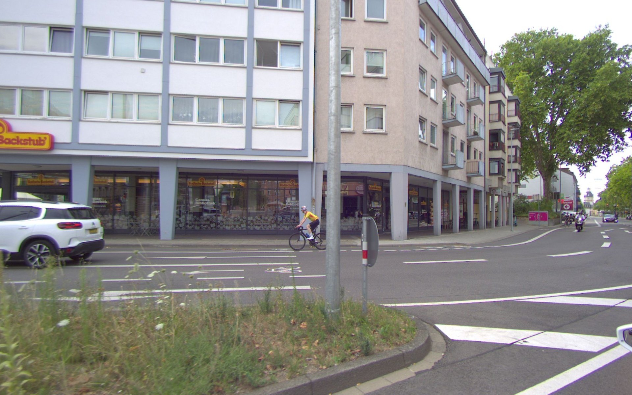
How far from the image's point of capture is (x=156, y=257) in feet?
31.8

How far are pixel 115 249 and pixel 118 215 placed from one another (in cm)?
122

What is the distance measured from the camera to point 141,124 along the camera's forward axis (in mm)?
15027

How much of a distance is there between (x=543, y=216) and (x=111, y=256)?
46382 millimetres

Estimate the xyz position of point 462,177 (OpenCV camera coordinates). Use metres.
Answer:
(11.18, -1.64, 25.07)

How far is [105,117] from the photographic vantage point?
15.0 meters

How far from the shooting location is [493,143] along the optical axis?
30.8 metres

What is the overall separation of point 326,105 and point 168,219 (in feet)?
45.5

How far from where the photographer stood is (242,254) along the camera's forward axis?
1037cm

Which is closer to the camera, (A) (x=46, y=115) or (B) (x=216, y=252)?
(B) (x=216, y=252)

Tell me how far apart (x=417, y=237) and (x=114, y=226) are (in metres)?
13.8

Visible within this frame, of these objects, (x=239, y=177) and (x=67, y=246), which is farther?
(x=239, y=177)

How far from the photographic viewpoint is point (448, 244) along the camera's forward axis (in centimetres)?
1502

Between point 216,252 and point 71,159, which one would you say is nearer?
point 216,252

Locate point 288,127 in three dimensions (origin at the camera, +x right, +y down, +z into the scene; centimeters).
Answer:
(-147, -338, 1575)

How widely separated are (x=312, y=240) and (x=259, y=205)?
12838mm

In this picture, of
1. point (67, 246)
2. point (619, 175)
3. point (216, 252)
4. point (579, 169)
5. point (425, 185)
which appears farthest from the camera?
point (619, 175)

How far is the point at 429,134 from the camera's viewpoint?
67.8 feet

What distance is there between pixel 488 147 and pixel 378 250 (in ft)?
80.1

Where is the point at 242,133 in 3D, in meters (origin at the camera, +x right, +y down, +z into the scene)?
(-3.66, -3.05, 15.53)

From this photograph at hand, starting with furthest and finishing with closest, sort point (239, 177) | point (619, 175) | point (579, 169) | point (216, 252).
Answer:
1. point (619, 175)
2. point (579, 169)
3. point (239, 177)
4. point (216, 252)

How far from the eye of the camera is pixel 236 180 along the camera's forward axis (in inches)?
916

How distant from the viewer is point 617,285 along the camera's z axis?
20.7ft
